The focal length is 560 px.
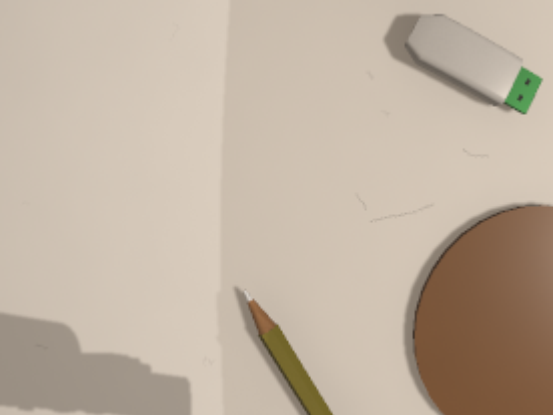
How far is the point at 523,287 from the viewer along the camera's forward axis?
176mm

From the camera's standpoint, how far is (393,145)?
18.1cm

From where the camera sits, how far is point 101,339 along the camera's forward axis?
0.194m

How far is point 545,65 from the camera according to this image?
6.87 inches

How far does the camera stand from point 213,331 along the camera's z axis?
190mm

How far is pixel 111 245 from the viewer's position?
0.629 ft

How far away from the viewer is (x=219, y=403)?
0.192m

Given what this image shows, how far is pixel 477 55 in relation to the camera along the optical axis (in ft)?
0.548

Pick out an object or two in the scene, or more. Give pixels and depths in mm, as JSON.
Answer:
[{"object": "plug", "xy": [471, 63], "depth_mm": 167}, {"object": "coaster", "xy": [527, 325], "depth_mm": 176}, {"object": "pencil", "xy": [313, 403], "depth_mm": 181}]
